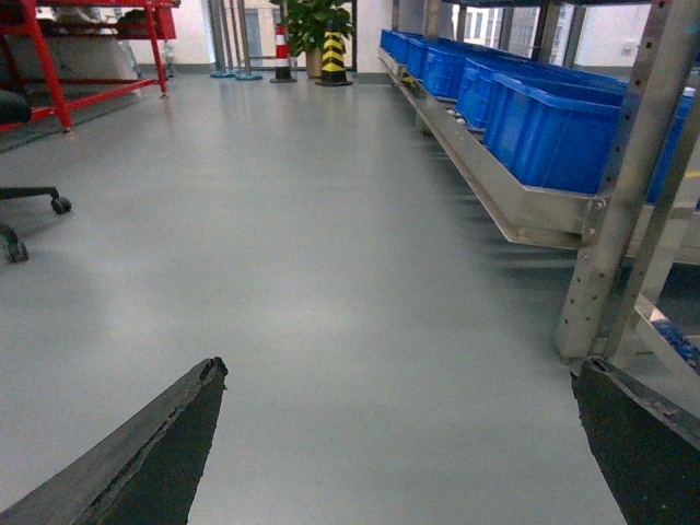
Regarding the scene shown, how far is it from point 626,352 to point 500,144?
0.496m

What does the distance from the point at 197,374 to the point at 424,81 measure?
1869 millimetres

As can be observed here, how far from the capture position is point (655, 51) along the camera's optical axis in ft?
2.018

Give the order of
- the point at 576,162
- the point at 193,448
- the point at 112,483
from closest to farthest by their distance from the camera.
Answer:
the point at 112,483 < the point at 193,448 < the point at 576,162

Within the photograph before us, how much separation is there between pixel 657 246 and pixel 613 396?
30.26 inches

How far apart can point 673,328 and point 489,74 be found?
780 millimetres

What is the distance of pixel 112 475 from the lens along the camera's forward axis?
6.7 cm

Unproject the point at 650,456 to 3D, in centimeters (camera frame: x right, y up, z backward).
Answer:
(5.1, -3.2, -7.7)

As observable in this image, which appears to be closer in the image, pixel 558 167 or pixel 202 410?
pixel 202 410

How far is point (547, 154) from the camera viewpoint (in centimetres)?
79.4

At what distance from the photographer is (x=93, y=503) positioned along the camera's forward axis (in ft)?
0.207

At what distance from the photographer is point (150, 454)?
7.5 cm

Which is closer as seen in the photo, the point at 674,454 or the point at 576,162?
the point at 674,454

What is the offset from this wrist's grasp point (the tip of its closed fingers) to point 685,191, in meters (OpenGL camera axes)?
(0.487, 0.145, -0.559)

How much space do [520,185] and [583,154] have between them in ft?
0.401

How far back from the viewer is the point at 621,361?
2.729ft

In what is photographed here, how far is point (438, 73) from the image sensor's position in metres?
1.569

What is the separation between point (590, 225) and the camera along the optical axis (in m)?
0.781

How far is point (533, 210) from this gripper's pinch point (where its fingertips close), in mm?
769

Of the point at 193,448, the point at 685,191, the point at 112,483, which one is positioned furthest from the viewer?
the point at 685,191

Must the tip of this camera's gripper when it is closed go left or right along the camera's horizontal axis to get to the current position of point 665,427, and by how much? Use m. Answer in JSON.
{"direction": "right", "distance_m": 0.043}

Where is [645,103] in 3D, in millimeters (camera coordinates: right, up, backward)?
(425, 250, -641)

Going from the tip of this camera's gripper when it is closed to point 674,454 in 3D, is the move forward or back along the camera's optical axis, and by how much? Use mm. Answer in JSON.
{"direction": "back", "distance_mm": 30}

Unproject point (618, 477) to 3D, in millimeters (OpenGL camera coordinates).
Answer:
(51, -40, -86)

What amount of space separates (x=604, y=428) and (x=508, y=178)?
0.824 meters

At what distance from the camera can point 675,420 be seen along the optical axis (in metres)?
0.075
